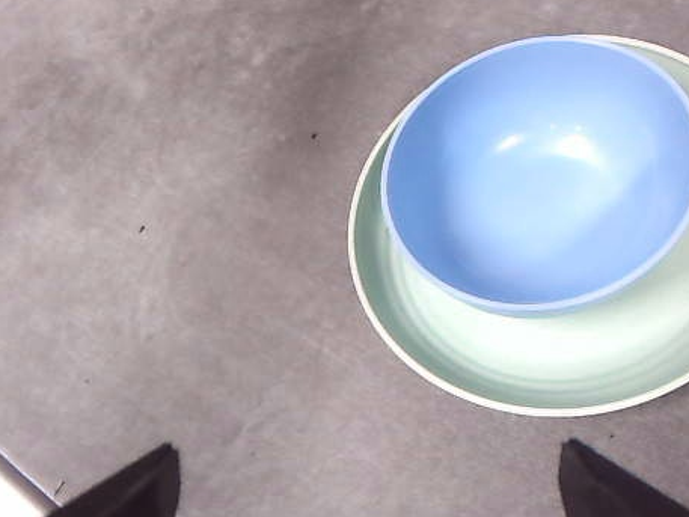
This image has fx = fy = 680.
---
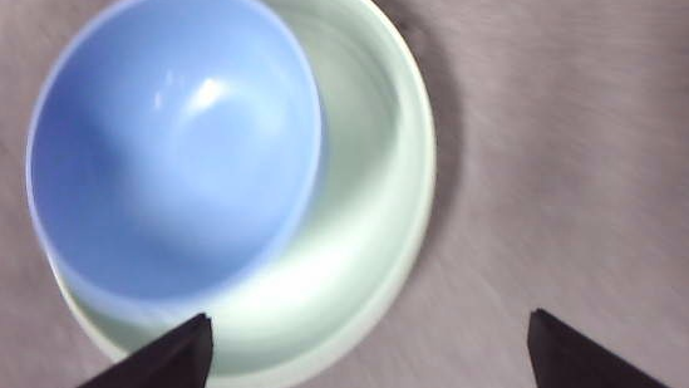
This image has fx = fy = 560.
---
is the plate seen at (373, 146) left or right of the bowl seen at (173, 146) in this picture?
Right.

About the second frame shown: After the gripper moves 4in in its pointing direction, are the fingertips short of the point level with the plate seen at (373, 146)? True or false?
True.

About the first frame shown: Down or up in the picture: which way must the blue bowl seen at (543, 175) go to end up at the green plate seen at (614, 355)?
Down.

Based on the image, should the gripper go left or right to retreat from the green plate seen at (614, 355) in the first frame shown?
Left.

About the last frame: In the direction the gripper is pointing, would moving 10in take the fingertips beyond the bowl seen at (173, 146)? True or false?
True.

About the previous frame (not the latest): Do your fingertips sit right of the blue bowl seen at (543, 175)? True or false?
False.

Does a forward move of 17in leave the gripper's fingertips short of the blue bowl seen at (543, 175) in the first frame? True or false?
False.

